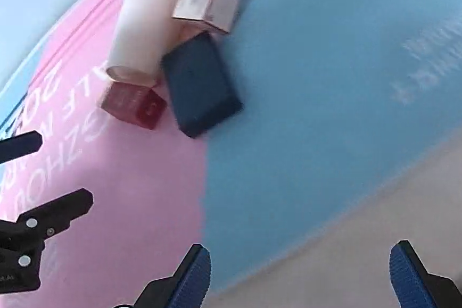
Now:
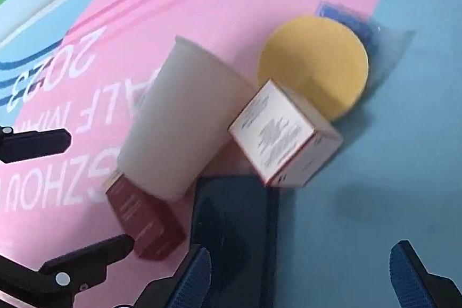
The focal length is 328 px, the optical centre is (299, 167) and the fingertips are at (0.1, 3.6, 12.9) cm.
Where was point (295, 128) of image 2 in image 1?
out of view
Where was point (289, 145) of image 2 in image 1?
out of view
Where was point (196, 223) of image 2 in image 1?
[171, 88]
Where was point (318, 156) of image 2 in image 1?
[229, 3]
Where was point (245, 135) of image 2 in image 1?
[182, 11]
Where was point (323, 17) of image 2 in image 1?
out of view
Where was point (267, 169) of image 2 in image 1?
[200, 13]
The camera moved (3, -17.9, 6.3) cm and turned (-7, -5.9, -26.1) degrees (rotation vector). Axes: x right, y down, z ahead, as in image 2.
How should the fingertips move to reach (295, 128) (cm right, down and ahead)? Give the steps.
Same point in image 1: out of view, so can't triangulate
Depth ≈ 16.3 cm
Right of the camera = (x - centre x) × depth / focal length = (295 - 299) × 16.3 / 328 = -0.2 cm
Down from the camera = (y - centre y) × depth / focal length = (128 - 167) × 16.3 / 328 = -1.9 cm
From the fingertips = (right, down, depth) - fingertips = (-0.2, -1.9, 16.3) - (0.1, 3.6, 12.9) = (-0.3, -5.5, 3.4) cm
Between the fingers? no
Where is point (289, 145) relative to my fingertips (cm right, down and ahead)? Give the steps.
Same point in image 1: out of view, so can't triangulate
Depth ≈ 16.4 cm
Right of the camera = (x - centre x) × depth / focal length = (289 - 299) × 16.4 / 328 = -0.5 cm
Down from the camera = (y - centre y) × depth / focal length = (145 - 167) × 16.4 / 328 = -1.1 cm
From the fingertips = (right, down, depth) - fingertips = (-0.5, -1.1, 16.4) - (0.1, 3.6, 12.9) = (-0.6, -4.7, 3.5) cm
Between the fingers? no
